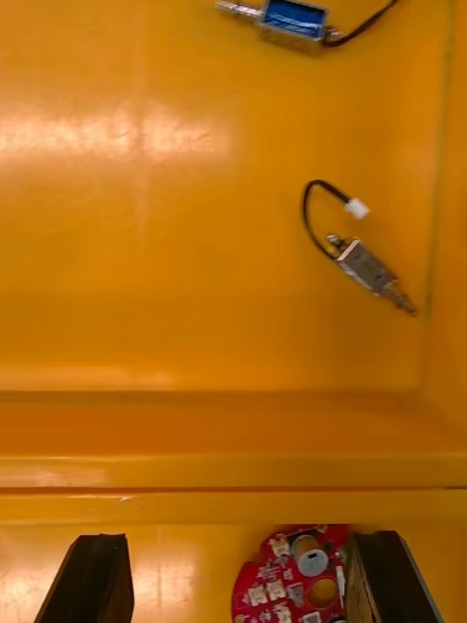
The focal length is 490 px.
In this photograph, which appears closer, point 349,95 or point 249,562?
point 349,95

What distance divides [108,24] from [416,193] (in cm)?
17.3

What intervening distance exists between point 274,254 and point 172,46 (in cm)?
11.2

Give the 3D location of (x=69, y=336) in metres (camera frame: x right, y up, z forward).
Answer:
(-0.086, -0.013, 0.258)

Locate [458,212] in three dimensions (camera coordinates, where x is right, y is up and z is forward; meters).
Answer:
(0.109, 0.048, 0.232)

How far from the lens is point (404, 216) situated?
25.1 centimetres

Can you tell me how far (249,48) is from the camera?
0.236 metres

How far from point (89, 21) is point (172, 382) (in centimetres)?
18.2

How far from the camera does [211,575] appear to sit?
0.280 m

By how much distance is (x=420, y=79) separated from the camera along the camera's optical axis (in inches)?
9.43

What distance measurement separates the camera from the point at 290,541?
26.6 cm

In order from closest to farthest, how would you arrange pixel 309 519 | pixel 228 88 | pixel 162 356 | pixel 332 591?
1. pixel 309 519
2. pixel 228 88
3. pixel 162 356
4. pixel 332 591

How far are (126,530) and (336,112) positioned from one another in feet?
0.827

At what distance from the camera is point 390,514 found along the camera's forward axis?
0.207 meters

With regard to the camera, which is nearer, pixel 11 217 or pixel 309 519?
pixel 309 519

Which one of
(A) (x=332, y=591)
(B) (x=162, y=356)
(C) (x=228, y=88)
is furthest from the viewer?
(A) (x=332, y=591)

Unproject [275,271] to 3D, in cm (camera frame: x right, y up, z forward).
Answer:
(2.2, 2.0, 25.4)

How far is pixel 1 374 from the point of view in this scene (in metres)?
0.261

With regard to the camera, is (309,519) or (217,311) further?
(217,311)

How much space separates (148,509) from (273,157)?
0.574ft

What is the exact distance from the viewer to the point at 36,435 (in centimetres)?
21.7

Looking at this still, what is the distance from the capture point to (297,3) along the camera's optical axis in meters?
0.220

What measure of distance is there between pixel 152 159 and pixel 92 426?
133 mm
